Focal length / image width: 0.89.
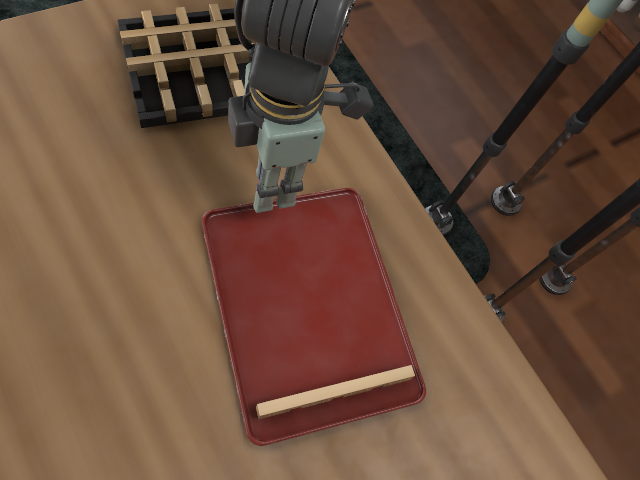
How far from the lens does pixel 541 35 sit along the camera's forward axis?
210.2 cm

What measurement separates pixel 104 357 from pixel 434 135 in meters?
1.432

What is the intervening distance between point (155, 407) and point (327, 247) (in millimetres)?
262

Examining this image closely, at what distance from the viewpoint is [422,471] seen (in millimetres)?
598

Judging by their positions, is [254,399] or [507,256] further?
[507,256]

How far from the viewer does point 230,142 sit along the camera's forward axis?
73.7 cm

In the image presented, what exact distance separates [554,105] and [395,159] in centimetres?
64.7

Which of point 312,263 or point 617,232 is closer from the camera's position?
point 312,263

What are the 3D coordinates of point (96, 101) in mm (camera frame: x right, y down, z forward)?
(-286, -177, 732)

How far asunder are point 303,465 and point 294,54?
0.401m

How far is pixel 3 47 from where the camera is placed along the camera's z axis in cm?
74.6

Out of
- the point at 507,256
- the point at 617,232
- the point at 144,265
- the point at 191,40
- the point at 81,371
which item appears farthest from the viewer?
the point at 507,256

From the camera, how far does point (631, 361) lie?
5.195 ft

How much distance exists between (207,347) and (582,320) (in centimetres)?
132.3

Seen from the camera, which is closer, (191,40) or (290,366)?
(290,366)

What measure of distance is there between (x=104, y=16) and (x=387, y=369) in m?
0.610

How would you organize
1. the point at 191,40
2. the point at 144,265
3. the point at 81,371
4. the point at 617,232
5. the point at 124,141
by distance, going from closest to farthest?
the point at 81,371, the point at 144,265, the point at 124,141, the point at 191,40, the point at 617,232

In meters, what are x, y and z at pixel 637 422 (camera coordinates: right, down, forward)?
(0.838, 0.482, 1.509)

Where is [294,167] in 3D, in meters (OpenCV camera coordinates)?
(-0.025, -0.070, 0.552)

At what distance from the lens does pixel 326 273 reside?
674 mm

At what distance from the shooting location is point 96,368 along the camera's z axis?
592 mm

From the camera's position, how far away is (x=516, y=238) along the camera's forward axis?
5.577ft

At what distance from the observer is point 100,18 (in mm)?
792
